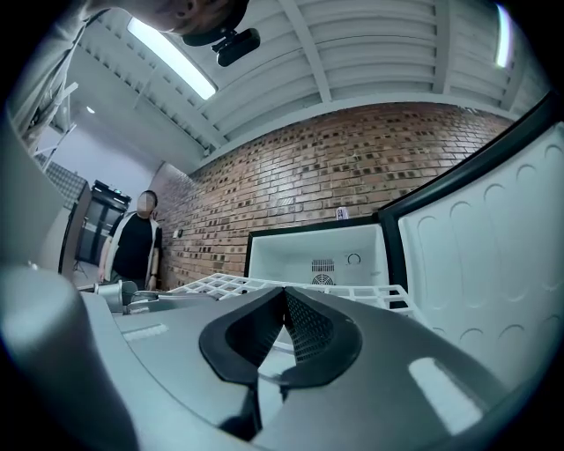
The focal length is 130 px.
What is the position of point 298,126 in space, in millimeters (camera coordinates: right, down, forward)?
(133, -921, 1092)

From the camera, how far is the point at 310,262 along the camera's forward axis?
52.1 centimetres

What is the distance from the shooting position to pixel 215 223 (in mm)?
1103

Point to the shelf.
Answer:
(264,285)

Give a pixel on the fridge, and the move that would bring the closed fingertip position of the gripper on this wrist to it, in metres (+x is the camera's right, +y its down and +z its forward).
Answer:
(313, 250), offset (0.117, 0.052, 0.382)

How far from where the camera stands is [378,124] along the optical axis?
0.742m

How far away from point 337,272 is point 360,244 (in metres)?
0.147

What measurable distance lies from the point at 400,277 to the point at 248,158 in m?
1.392

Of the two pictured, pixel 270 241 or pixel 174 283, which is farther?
pixel 174 283

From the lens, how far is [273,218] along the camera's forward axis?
0.851 meters

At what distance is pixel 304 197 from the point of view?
804 millimetres

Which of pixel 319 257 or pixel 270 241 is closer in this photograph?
pixel 270 241

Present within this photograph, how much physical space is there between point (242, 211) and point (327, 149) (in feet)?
2.571

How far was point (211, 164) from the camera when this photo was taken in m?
1.592

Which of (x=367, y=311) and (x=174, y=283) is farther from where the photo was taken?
(x=174, y=283)

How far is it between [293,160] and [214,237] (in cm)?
89.7

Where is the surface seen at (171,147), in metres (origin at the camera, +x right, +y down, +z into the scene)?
(-1.653, -1.109, 1.429)

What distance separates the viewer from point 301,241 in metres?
0.405

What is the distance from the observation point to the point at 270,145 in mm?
1145
